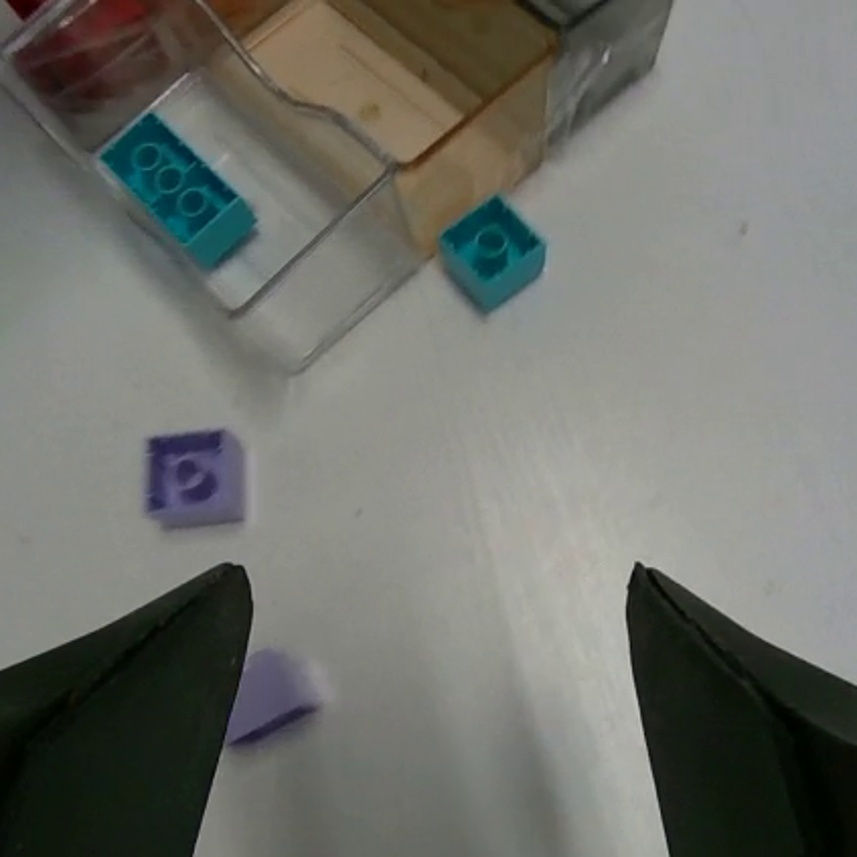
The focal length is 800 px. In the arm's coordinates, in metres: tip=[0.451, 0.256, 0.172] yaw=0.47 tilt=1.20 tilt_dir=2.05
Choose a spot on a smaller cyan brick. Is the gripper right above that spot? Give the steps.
Smaller cyan brick: pixel (491, 248)
Where the gripper would land: (463, 668)
Error right in the picture ≈ 0.011 m
Error up in the picture ≈ 0.168 m
Picture right, in the arm's axes = (cos(yaw), sin(yaw)) = (cos(0.47), sin(0.47)) = (0.892, 0.453)
Picture up, in the arm's axes = (-sin(yaw), cos(yaw)) = (-0.453, 0.892)
Move = error right × picture right + error up × picture up = 0.011 × (0.892, 0.453) + 0.168 × (-0.453, 0.892) = (-0.066, 0.155) m
Target = tip + move = (0.451, 0.256) + (-0.066, 0.155) = (0.385, 0.411) m
Length of the move = √((-0.066)² + 0.155²) = 0.168 m
Lined up (within 0.02 m)? 0.168 ≥ 0.02, so no
